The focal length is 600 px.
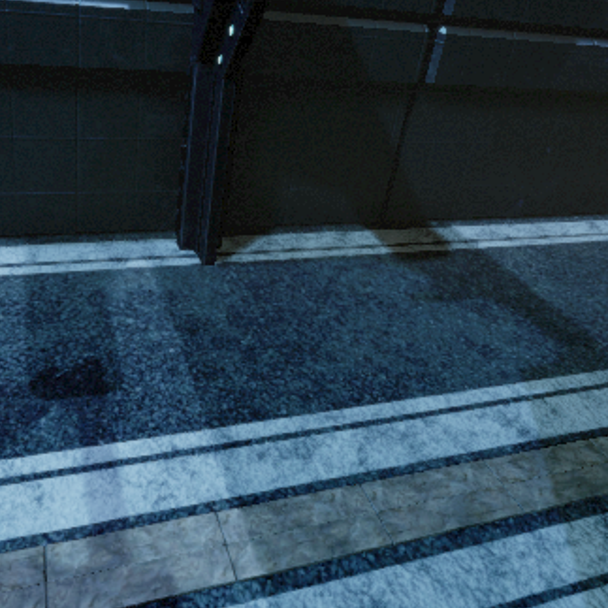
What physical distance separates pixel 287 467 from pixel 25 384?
8.25ft

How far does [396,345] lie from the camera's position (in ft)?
23.3

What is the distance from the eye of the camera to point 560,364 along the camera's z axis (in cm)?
739

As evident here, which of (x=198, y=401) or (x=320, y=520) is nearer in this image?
(x=320, y=520)

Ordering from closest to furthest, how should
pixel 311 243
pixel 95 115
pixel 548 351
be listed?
pixel 95 115
pixel 548 351
pixel 311 243

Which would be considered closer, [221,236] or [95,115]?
[95,115]

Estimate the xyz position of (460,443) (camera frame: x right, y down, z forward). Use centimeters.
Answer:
(142, 125, 603)

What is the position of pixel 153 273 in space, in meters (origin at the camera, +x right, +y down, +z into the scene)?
(-1.91, -0.40, 7.42)

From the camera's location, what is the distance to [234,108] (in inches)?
281

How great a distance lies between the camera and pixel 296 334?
693 cm

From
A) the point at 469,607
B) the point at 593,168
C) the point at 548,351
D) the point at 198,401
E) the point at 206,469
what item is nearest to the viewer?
the point at 469,607

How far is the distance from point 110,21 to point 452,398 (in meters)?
5.50

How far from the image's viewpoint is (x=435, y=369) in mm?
6865

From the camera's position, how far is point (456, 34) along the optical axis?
809 cm

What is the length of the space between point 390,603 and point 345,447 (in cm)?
138

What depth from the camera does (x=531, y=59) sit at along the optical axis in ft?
28.9

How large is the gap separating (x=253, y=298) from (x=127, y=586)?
12.4ft

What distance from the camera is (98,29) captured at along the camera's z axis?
625 cm

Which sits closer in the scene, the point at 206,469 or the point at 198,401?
the point at 206,469

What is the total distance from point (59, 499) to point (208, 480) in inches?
45.6

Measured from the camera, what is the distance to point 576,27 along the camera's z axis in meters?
8.81

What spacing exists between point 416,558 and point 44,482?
290 centimetres

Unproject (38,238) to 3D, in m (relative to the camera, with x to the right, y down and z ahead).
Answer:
(-3.54, -0.89, 7.64)
